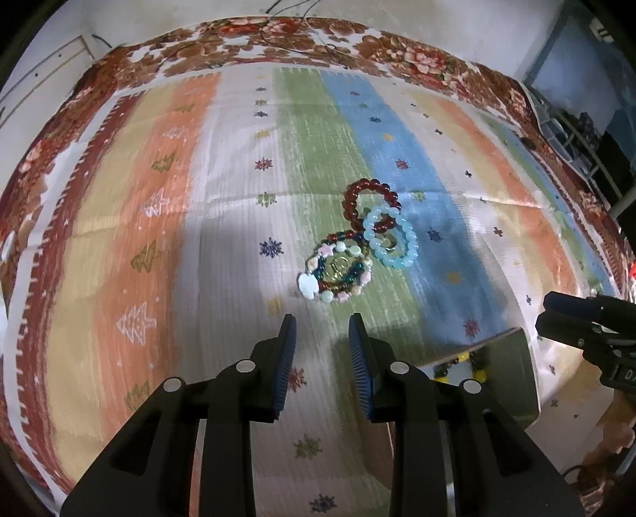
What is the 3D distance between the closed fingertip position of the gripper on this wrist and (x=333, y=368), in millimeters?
77

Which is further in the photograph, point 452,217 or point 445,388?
point 452,217

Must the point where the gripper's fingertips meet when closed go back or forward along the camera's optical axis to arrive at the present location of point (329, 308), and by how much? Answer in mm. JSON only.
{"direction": "forward", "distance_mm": 81}

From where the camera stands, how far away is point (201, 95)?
0.336 metres

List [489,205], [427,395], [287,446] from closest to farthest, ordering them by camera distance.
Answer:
[427,395], [287,446], [489,205]

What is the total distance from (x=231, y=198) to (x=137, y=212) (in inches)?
4.53

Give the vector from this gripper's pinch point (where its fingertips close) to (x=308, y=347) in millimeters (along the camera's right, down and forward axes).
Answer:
(-11, 34, 60)

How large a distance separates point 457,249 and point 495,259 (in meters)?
0.072

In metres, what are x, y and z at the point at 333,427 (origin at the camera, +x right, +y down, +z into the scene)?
(0.009, 0.130, 0.161)

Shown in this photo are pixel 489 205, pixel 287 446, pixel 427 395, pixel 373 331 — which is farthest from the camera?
pixel 489 205

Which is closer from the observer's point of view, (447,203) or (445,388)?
(445,388)

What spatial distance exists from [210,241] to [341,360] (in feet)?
0.526

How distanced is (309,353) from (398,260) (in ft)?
0.427

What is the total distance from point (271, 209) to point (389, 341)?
173 mm

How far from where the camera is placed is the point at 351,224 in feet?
0.837

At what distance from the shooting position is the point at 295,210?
0.249m

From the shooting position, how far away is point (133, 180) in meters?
0.232

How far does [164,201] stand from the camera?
226mm

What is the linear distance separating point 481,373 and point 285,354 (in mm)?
216

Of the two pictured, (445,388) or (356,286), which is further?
(356,286)

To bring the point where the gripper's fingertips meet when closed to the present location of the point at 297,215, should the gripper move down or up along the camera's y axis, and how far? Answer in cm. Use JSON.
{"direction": "up", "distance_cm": 8.3}

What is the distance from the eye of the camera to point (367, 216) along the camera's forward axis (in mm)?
257

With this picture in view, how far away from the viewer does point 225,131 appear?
29.1 cm

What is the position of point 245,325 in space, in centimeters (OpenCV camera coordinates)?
(-6.2, 5.1, 18.8)

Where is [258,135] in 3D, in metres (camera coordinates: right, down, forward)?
(-0.087, -0.174, 0.295)

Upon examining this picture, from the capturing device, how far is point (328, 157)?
29.6 cm

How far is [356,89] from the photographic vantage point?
42.3 cm
